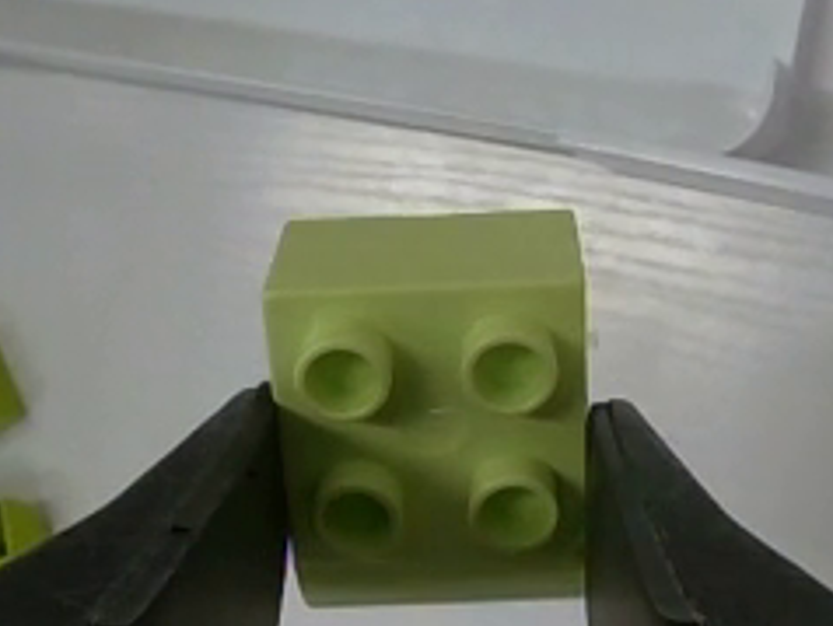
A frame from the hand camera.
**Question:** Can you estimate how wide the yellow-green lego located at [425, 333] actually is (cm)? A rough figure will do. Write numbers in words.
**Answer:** three centimetres

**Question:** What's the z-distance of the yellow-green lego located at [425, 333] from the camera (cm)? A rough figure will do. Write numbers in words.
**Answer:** thirteen centimetres

